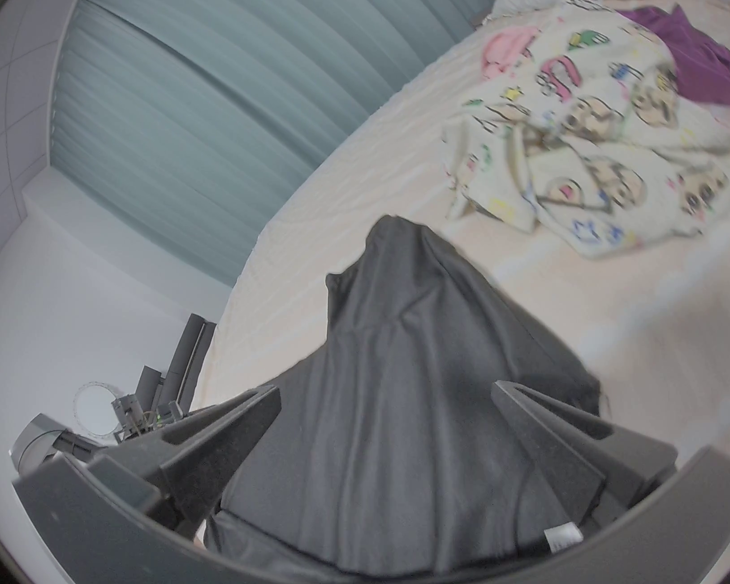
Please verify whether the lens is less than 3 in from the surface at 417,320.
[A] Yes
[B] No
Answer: B
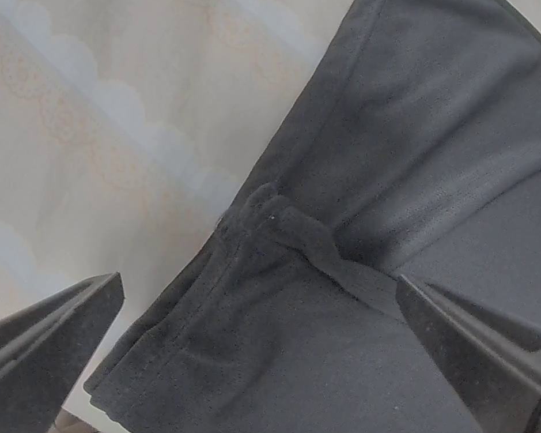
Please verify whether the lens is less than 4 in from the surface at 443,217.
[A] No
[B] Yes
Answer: A
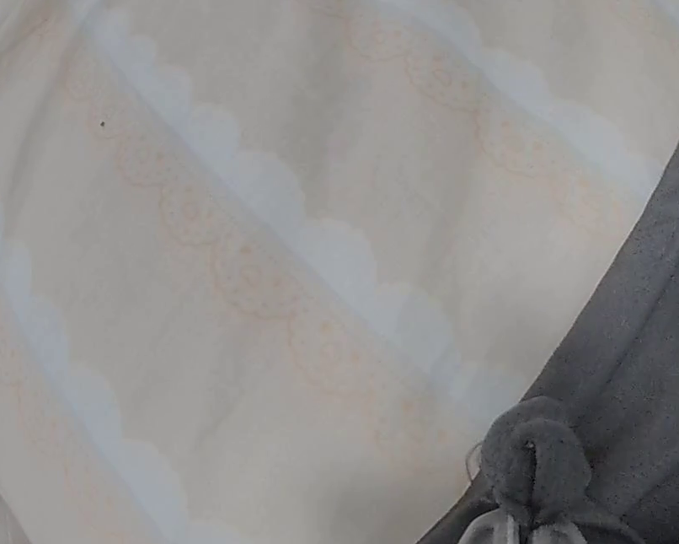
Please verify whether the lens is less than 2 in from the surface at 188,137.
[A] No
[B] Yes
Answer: A
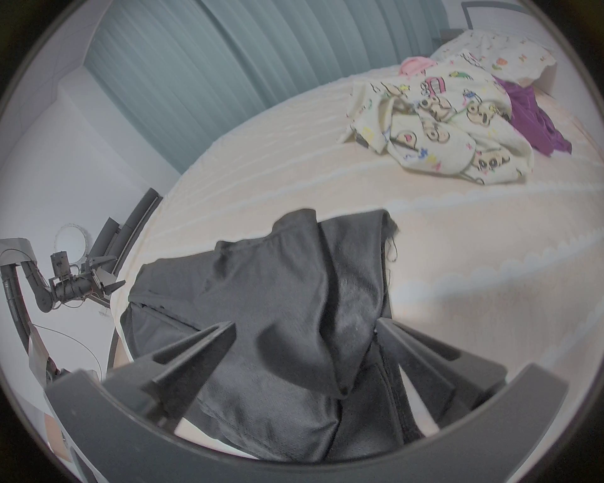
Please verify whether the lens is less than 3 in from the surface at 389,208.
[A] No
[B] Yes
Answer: A
